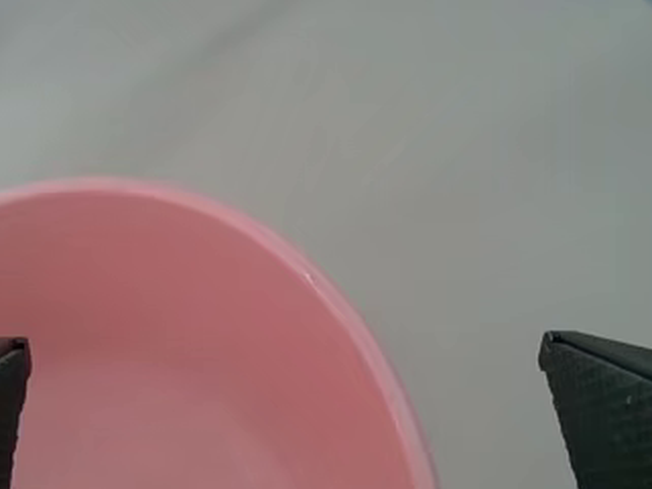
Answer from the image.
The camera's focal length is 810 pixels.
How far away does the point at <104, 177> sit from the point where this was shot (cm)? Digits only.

22.0

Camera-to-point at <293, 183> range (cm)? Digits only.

20.1

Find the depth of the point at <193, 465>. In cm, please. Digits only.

15.8

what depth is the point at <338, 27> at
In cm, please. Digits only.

22.6

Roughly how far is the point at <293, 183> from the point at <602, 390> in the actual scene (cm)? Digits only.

12.0

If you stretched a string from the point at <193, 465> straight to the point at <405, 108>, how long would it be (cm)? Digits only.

10.2

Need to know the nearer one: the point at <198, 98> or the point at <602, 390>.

point at <602, 390>

